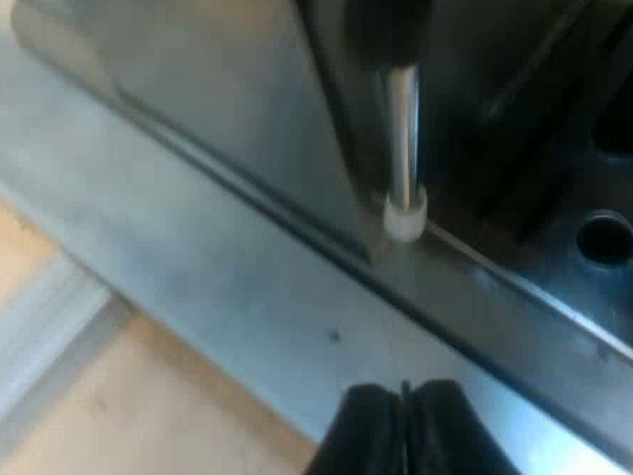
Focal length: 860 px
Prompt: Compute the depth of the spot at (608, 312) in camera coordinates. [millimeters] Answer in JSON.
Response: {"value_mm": 264}

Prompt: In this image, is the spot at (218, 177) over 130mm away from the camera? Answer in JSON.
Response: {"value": true}

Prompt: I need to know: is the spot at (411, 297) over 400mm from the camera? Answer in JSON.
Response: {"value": false}

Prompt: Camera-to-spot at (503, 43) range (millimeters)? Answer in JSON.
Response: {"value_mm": 272}

